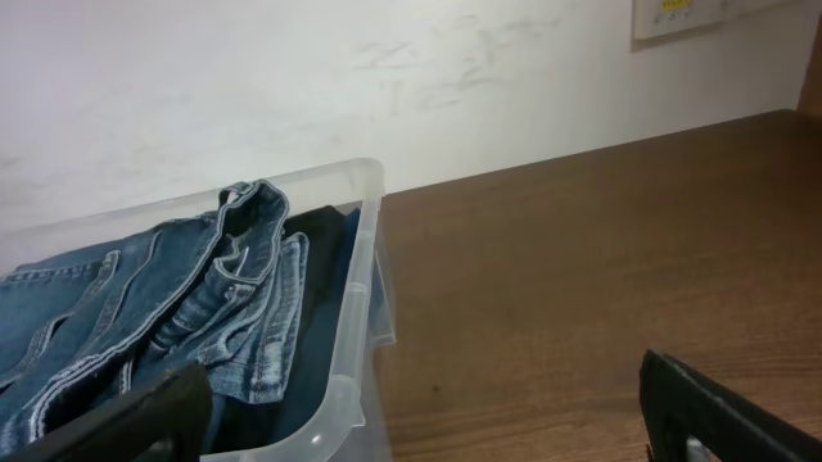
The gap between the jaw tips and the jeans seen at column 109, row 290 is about 10.8 inches.
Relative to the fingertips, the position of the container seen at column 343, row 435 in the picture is lower.
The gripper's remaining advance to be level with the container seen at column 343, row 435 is 1.2 inches.
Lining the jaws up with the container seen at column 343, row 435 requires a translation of 0.9 inches to the left and 2.2 inches down.
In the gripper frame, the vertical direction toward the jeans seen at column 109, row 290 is down.
